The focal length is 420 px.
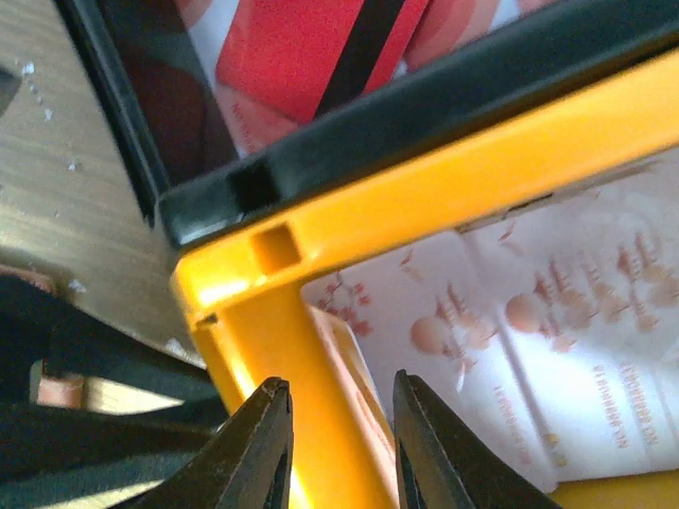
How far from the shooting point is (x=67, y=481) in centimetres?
7.9

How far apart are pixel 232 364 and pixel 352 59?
0.093 meters

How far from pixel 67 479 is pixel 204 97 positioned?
0.110m

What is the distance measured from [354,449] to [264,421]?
6.0 centimetres

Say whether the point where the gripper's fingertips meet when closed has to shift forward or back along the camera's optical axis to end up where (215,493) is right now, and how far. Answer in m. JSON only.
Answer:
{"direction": "back", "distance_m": 0.044}

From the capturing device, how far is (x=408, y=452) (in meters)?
0.084

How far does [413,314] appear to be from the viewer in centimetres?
12.4

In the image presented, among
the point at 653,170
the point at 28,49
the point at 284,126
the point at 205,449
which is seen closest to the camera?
the point at 205,449

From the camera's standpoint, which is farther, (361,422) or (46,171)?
(46,171)

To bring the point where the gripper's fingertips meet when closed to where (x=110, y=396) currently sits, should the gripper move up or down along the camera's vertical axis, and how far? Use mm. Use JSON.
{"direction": "down", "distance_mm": 26}

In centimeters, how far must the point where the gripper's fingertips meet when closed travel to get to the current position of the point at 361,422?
3.6

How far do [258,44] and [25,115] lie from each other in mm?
102

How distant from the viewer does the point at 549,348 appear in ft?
0.393

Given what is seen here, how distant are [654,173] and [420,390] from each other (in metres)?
0.085

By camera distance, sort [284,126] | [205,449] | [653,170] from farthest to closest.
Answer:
[284,126] → [653,170] → [205,449]

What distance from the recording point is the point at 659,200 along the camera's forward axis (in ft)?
0.354

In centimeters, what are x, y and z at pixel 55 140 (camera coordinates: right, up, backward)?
(-11.1, 4.5, -16.0)

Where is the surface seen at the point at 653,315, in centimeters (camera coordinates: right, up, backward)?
(8.6, -1.6, -11.3)

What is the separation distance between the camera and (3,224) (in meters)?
0.172

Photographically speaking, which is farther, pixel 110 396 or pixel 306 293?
pixel 110 396

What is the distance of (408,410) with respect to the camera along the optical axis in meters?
0.081

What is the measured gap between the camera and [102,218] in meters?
0.161

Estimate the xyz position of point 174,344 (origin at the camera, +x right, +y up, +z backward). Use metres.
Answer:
(-0.066, -0.035, -0.163)

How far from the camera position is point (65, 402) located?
0.176 meters

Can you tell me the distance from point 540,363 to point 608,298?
0.026 metres

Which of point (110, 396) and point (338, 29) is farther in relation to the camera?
point (110, 396)

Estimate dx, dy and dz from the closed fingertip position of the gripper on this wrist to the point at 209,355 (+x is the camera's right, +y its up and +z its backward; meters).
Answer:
(-0.034, 0.008, -0.009)
